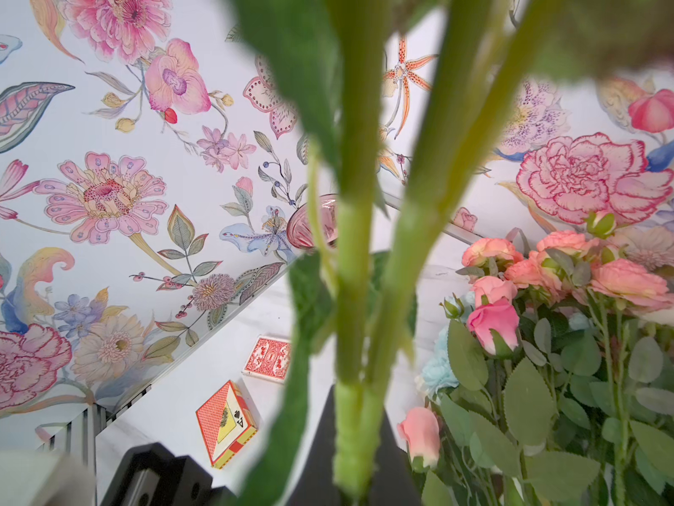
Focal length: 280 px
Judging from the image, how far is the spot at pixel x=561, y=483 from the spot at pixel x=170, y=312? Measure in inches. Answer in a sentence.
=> From the spot at pixel x=561, y=483 to the spot at pixel x=170, y=312 it is 25 inches.
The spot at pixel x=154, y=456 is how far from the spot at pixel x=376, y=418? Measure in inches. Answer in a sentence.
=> Between the spot at pixel x=376, y=418 and the spot at pixel x=154, y=456, the distance is 5 inches.
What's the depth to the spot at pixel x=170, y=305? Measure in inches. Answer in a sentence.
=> The spot at pixel x=170, y=305 is at a depth of 23 inches.
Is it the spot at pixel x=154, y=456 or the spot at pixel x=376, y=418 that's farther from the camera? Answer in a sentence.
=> Given the spot at pixel x=154, y=456 and the spot at pixel x=376, y=418, the farther one from the lens is the spot at pixel x=154, y=456.
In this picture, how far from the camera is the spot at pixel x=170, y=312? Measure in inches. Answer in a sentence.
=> The camera is separated from the spot at pixel x=170, y=312 by 24 inches.
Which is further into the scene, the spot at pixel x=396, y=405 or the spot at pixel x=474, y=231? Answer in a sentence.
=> Of the spot at pixel x=396, y=405 and the spot at pixel x=474, y=231, the one sitting further away is the spot at pixel x=474, y=231.
